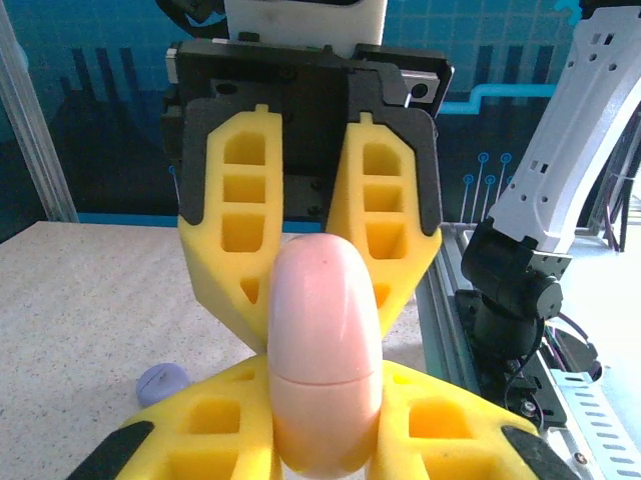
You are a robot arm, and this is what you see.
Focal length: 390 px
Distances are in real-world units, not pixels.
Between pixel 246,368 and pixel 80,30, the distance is 77 cm.
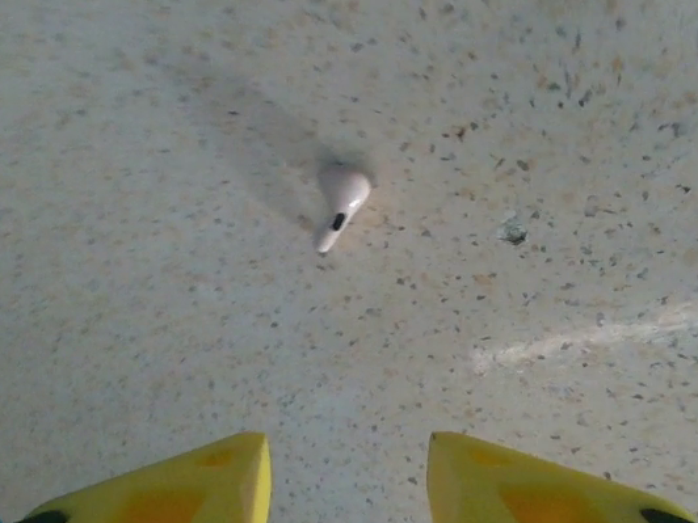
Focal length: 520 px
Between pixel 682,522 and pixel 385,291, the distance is 12 cm.
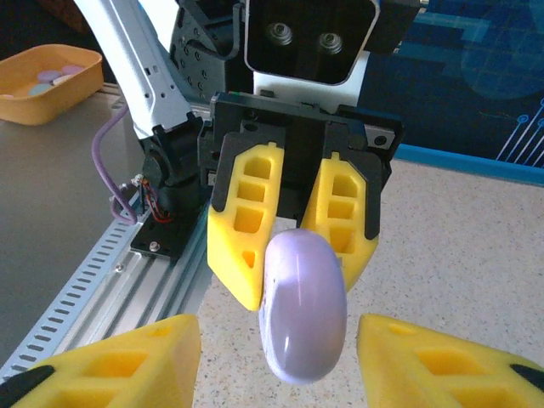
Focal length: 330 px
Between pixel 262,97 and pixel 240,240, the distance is 8 cm.
